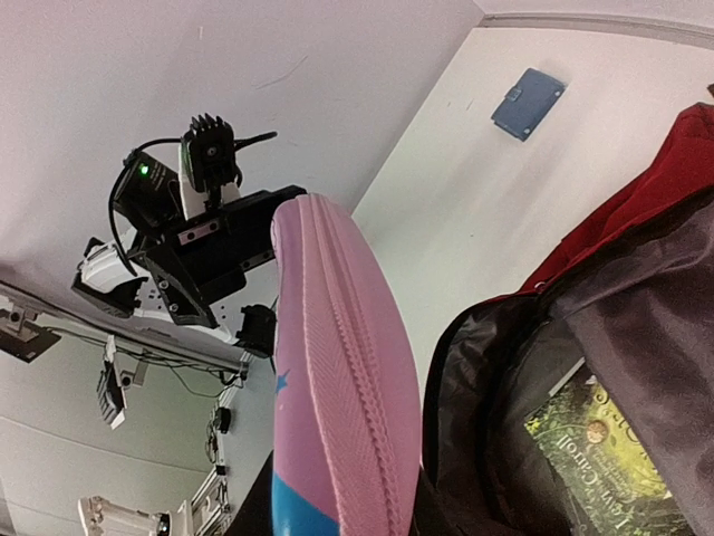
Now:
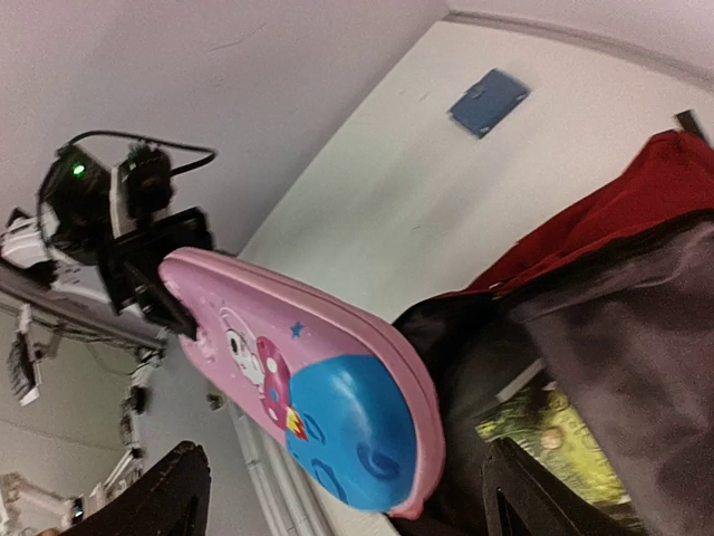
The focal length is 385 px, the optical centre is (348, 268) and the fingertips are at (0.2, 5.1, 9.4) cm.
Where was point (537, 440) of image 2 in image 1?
[580, 435]
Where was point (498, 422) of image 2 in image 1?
[542, 419]
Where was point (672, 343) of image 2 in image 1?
[704, 327]
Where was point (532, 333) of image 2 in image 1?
[571, 328]
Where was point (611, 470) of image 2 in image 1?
[653, 464]
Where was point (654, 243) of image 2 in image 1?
[673, 224]
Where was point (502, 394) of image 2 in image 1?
[552, 391]
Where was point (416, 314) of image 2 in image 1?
[468, 319]
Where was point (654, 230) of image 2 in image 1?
[669, 212]
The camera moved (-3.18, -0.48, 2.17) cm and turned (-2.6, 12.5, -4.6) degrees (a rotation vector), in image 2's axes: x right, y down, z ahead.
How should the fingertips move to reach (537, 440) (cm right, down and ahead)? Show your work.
Match in image 1: (580, 435)
Lens distortion: too large to triangulate
Estimated depth ≈ 23.2 cm
Right of the camera ≈ 13.3 cm
Down from the camera ≈ 12.2 cm
Offset = (right, down, depth) − fingertips = (13.3, 12.2, 23.2) − (0.2, 5.1, 9.4) = (13.1, 7.1, 13.8) cm
Would closing now pinch that exact spot? no
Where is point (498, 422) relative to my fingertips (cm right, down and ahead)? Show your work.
Match in image 1: (542, 419)
Lens distortion: too large to triangulate
Estimated depth ≈ 25.5 cm
Right of the camera ≈ 11.0 cm
Down from the camera ≈ 11.4 cm
Offset = (right, down, depth) − fingertips = (11.0, 11.4, 25.5) − (0.2, 5.1, 9.4) = (10.8, 6.3, 16.1) cm
Would closing now pinch that exact spot? no
